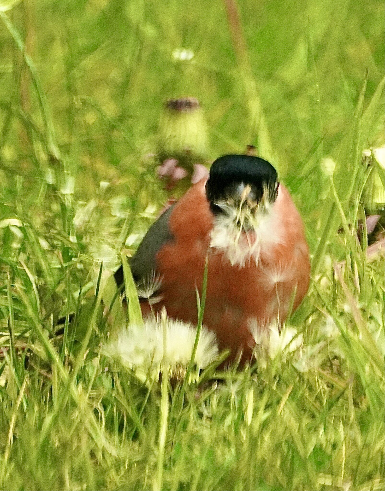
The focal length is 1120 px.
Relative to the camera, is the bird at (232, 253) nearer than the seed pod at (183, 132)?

yep

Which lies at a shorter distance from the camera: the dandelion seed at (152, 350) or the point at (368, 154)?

dandelion seed at (152, 350)

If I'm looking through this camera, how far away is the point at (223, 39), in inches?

23.3

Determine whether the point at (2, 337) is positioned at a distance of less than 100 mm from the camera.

nope

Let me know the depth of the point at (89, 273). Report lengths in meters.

0.383

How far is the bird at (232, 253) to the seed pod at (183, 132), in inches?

4.8

